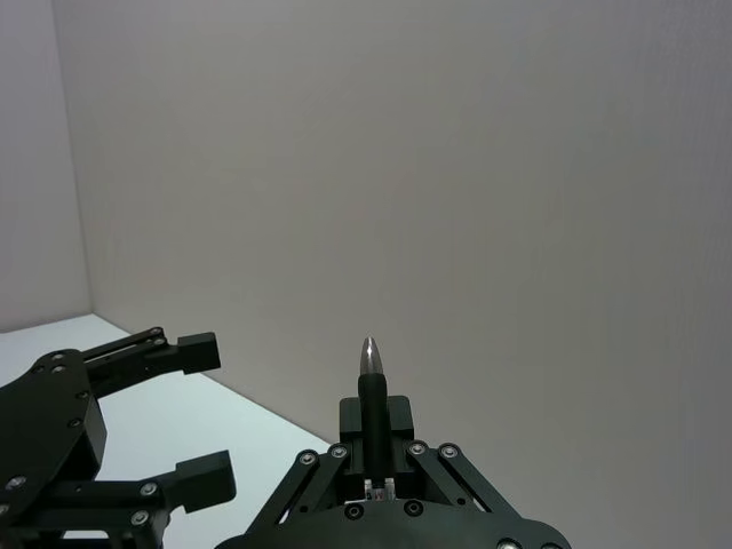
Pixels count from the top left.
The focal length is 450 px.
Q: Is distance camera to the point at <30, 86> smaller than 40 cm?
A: No.
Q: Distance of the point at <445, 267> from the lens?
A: 33.3 cm.
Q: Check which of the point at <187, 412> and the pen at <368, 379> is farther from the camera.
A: The point at <187, 412>.
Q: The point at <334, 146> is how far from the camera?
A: 38.6 cm.
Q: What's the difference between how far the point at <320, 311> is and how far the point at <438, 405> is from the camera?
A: 7.2 cm.
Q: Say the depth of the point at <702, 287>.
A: 23.3 cm.
